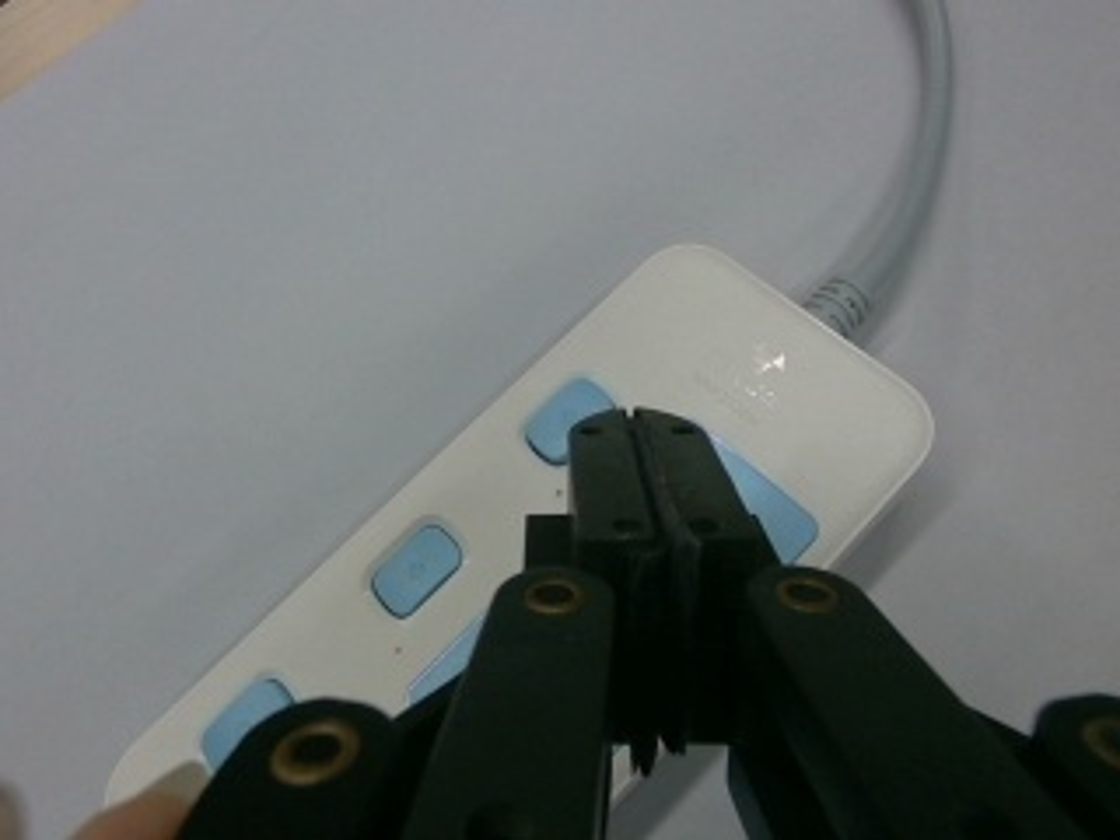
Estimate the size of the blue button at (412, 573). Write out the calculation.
Real size ≈ 1.8 cm
Edge pixels: (383, 603), (450, 536)
Size in the image = √((450 - 383)² + (603 - 536)²) = 95 px
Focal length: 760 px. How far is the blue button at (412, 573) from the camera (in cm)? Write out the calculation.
Distance = focal length × real size / size in the image = 760 × 1.8 / 95 = 14.4 cm
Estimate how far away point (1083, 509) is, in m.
0.16
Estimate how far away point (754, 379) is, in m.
0.15
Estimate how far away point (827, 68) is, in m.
0.22
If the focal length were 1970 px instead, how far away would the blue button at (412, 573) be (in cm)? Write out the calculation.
Distance = focal length × real size / size in the image = 1970 × 1.8 / 95 = 37.3 cm
